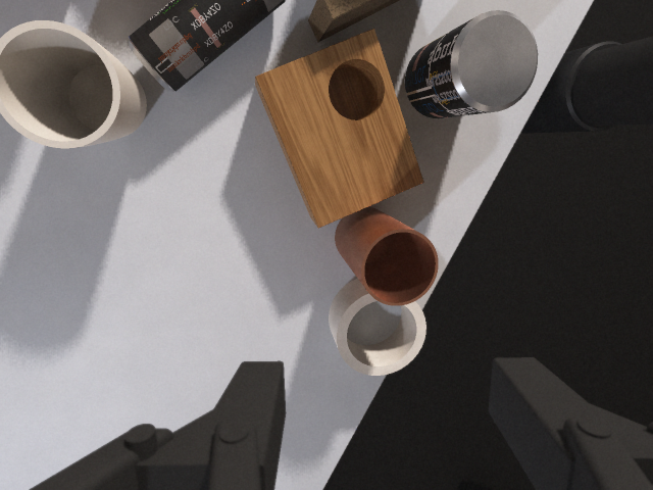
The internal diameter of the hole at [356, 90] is 0.050 meters.
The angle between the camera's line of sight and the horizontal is 73°.
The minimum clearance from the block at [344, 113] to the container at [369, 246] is 0.010 meters.
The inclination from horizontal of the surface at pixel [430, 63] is 90°.
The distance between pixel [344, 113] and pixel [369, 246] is 0.148 meters.
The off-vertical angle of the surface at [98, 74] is 90°.
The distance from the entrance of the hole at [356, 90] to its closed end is 0.041 meters.
